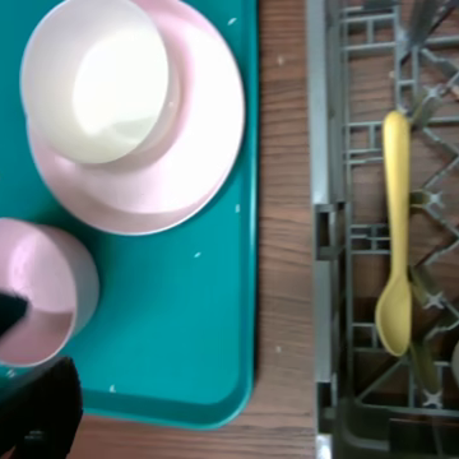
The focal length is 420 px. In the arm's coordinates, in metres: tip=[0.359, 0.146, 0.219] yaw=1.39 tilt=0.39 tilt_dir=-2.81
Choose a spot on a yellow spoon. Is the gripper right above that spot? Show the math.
Yellow spoon: at (394, 307)
Going straight down, the gripper lands at: (323, 275)
Gap right in the picture ≈ 0.040 m
Gap up in the picture ≈ -0.032 m
Picture right, in the arm's axes = (cos(yaw), sin(yaw)) = (cos(1.39), sin(1.39)) = (0.180, 0.984)
Picture up, in the arm's axes = (-sin(yaw), cos(yaw)) = (-0.984, 0.180)
Move = gap right * picture right + gap up * picture up = 0.040 * (0.180, 0.984) + (-0.032) * (-0.984, 0.180) = (0.039, 0.034) m
Goal = tip + move = (0.359, 0.146) + (0.039, 0.034) = (0.398, 0.180) m
Distance to move = sqrt(0.039^2 + 0.034^2) = 0.052 m
Lined up (within 0.02 m)? 0.052 >= 0.02, so no
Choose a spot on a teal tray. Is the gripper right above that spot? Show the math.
Teal tray: at (161, 351)
Going straight down, the gripper lands at: (323, 275)
Gap right in the picture ≈ -0.147 m
Gap up in the picture ≈ -0.093 m
Picture right, in the arm's axes = (cos(yaw), sin(yaw)) = (cos(1.39), sin(1.39)) = (0.180, 0.984)
Picture up, in the arm's axes = (-sin(yaw), cos(yaw)) = (-0.984, 0.180)
Move = gap right * picture right + gap up * picture up = -0.147 * (0.180, 0.984) + (-0.093) * (-0.984, 0.180) = (0.065, -0.161) m
Goal = tip + move = (0.359, 0.146) + (0.065, -0.161) = (0.424, -0.015) m
Distance to move = sqrt(0.065^2 + (-0.161)^2) = 0.174 m
Lined up (within 0.02 m)? 0.174 >= 0.02, so no
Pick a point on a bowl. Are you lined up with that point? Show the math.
Bowl: at (98, 75)
Going straight down, the gripper lands at: (323, 275)
Gap right in the picture ≈ -0.197 m
Gap up in the picture ≈ 0.139 m
Picture right, in the arm's axes = (cos(yaw), sin(yaw)) = (cos(1.39), sin(1.39)) = (0.180, 0.984)
Picture up, in the arm's axes = (-sin(yaw), cos(yaw)) = (-0.984, 0.180)
Move = gap right * picture right + gap up * picture up = -0.197 * (0.180, 0.984) + 0.139 * (-0.984, 0.180) = (-0.172, -0.169) m
Goal = tip + move = (0.359, 0.146) + (-0.172, -0.169) = (0.187, -0.023) m
Distance to move = sqrt((-0.172)^2 + (-0.169)^2) = 0.241 m
Lined up (within 0.02 m)? 0.241 >= 0.02, so no
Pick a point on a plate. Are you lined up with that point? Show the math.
Plate: at (133, 196)
Going straight down, the gripper lands at: (323, 275)
Gap right in the picture ≈ -0.168 m
Gap up in the picture ≈ 0.038 m
Picture right, in the arm's axes = (cos(yaw), sin(yaw)) = (cos(1.39), sin(1.39)) = (0.180, 0.984)
Picture up, in the arm's axes = (-sin(yaw), cos(yaw)) = (-0.984, 0.180)
Move = gap right * picture right + gap up * picture up = -0.168 * (0.180, 0.984) + 0.038 * (-0.984, 0.180) = (-0.068, -0.158) m
Goal = tip + move = (0.359, 0.146) + (-0.068, -0.158) = (0.291, -0.012) m
Distance to move = sqrt((-0.068)^2 + (-0.158)^2) = 0.172 m
Lined up (within 0.02 m)? 0.172 >= 0.02, so no
